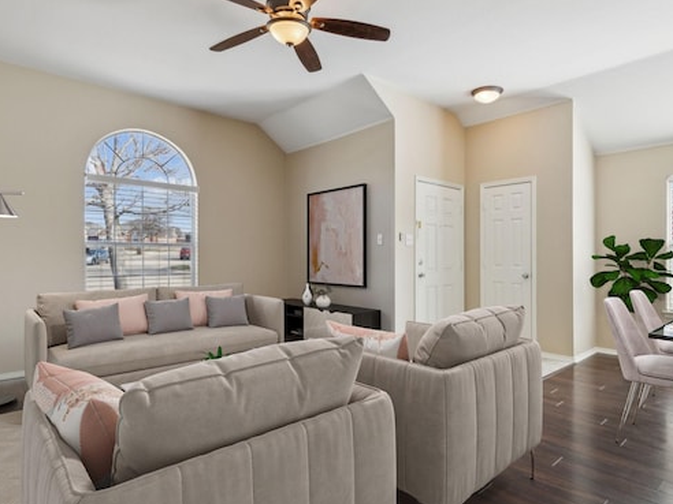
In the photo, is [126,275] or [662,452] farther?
[126,275]

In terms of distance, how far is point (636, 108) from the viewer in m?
4.34

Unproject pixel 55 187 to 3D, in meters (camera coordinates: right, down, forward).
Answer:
(-2.83, -0.65, 4.54)

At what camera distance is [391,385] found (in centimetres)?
184

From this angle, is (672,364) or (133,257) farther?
(133,257)

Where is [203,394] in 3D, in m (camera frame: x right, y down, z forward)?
(-0.32, 0.35, 1.07)

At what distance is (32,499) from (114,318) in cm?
267

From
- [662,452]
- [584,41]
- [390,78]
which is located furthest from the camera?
[390,78]

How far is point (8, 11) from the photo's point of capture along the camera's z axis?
3.34 m

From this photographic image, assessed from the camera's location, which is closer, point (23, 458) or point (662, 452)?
point (23, 458)

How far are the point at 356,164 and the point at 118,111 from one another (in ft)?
8.84

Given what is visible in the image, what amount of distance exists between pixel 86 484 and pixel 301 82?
4304 mm

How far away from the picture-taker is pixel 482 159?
5.37 metres

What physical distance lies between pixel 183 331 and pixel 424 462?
9.48ft

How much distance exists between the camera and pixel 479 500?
204cm

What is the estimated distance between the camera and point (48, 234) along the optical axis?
449 centimetres

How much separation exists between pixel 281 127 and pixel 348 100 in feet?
4.50

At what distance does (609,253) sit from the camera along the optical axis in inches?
196

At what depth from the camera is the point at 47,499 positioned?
99 cm

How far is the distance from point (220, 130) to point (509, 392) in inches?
195

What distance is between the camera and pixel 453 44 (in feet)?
11.9

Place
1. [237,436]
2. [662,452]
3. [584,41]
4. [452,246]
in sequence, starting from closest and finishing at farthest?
1. [237,436]
2. [662,452]
3. [584,41]
4. [452,246]

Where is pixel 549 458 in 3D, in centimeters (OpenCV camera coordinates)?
(126, 122, 244)
